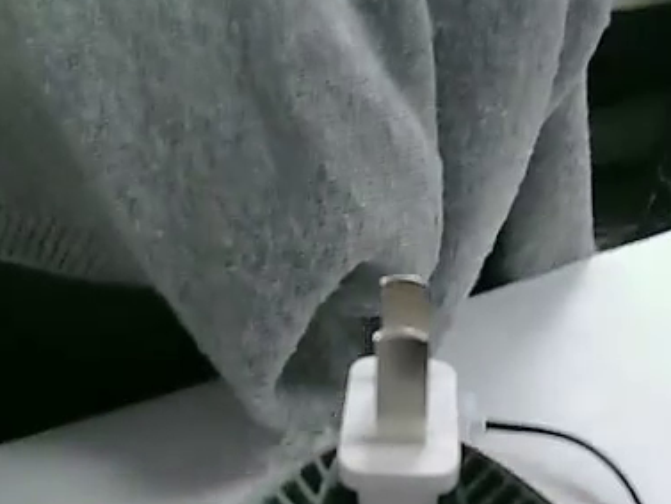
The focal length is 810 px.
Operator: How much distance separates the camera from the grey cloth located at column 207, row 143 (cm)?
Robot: 32.7 cm.
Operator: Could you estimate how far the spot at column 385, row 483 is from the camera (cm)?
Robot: Looks like 10.8 cm.
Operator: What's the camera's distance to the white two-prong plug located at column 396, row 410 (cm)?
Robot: The white two-prong plug located at column 396, row 410 sits about 10.9 cm away.
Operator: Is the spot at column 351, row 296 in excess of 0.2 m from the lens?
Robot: Yes.
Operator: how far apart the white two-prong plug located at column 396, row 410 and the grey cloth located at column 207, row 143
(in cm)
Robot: roughly 23.4 cm
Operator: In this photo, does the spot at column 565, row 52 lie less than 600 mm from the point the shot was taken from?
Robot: Yes.
